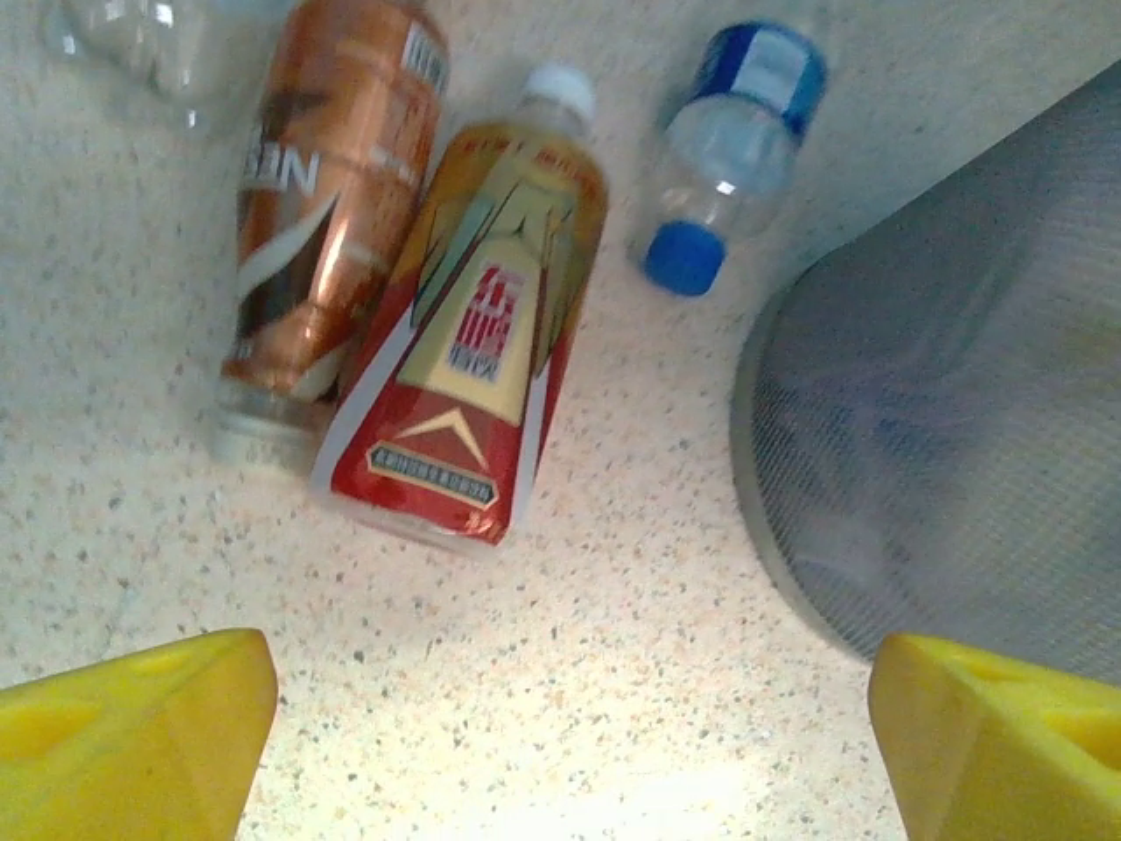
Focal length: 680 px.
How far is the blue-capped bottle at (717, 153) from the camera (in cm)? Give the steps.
Physical size: about 5.8 cm
Opposite edges: (666, 128), (787, 188)
Size in pixels = sqrt((787 - 666)^2 + (188 - 128)^2) = 135 px
Depth = focal length * physical size / size in pixels = 680 * 5.8 / 135 = 29.2 cm
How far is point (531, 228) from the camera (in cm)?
22.1
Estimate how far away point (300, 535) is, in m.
0.24
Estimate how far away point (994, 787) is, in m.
0.07
